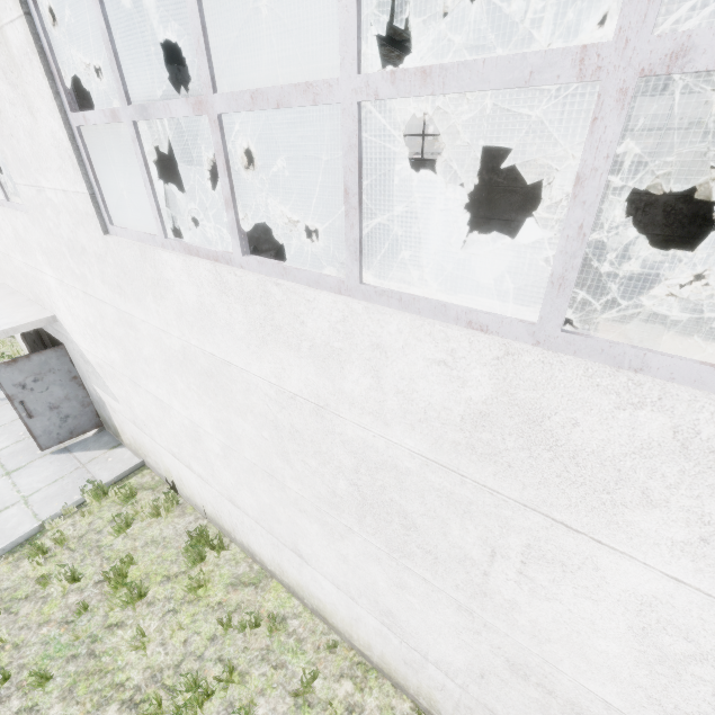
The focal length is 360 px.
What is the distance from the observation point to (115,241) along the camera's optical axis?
381 cm

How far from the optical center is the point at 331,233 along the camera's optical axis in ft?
58.0

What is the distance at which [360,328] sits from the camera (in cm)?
223

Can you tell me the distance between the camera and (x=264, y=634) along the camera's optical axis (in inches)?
193

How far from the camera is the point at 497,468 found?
2.06 m

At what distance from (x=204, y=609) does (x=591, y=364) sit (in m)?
6.03

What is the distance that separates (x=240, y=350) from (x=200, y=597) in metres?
4.35

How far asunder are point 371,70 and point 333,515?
17.5 m

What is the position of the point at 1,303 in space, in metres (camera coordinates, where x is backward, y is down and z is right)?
(-7.23, -1.09, -7.15)

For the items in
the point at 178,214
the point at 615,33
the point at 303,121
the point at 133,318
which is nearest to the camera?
the point at 615,33

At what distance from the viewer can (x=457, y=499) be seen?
2.36 m

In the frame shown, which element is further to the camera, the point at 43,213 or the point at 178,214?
the point at 178,214

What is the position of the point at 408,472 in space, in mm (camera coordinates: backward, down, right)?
(-2547, 811, 358)

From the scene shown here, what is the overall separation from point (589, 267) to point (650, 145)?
496 inches

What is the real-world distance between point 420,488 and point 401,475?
16 cm

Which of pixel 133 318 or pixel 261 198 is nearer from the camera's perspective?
pixel 133 318

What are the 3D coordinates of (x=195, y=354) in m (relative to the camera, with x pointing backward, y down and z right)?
(-3.81, -0.04, -1.72)

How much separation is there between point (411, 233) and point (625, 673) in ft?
56.4

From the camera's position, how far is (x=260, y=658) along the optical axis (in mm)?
4684

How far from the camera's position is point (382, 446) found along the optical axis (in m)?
2.60

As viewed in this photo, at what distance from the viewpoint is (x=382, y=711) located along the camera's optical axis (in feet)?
13.9

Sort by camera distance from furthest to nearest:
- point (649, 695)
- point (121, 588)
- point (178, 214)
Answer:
point (178, 214) → point (121, 588) → point (649, 695)

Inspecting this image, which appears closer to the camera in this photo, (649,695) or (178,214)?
(649,695)
